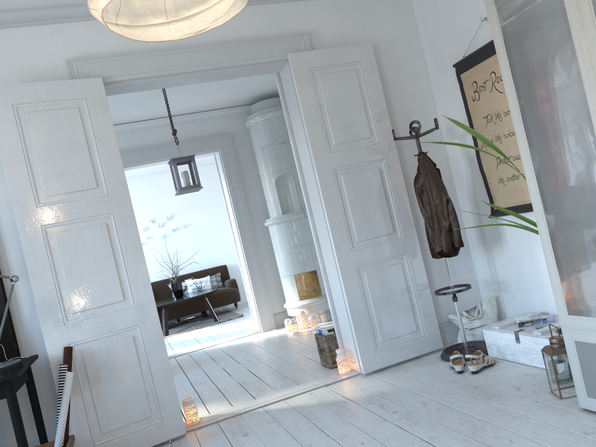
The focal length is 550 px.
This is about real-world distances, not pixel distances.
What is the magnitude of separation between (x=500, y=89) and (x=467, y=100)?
1.12ft

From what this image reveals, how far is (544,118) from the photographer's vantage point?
482cm

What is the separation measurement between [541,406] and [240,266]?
15.8ft

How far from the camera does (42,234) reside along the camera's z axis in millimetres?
3245

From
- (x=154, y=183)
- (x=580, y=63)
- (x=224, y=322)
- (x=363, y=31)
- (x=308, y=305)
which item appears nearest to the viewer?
(x=580, y=63)

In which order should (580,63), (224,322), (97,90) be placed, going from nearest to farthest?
(580,63) → (97,90) → (224,322)

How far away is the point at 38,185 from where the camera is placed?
328 cm

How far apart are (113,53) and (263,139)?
305 cm

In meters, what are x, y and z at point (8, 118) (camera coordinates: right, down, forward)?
(-1.70, -0.62, 3.24)

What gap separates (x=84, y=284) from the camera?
331cm

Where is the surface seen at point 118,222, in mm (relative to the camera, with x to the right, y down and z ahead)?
(-1122, -3, 3447)

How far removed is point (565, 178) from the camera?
15.4 ft

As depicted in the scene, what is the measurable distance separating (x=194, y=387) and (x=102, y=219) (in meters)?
2.00

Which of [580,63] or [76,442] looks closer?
[580,63]

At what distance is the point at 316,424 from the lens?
3147 millimetres

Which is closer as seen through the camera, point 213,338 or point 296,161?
point 296,161

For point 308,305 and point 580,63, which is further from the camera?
point 308,305

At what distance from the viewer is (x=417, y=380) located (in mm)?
3518

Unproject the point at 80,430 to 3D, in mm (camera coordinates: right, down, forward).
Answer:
(-1277, 1215, 3203)

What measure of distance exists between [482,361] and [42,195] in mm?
2951

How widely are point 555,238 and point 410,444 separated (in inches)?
117

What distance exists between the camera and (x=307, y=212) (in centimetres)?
424

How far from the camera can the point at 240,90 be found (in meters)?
6.22
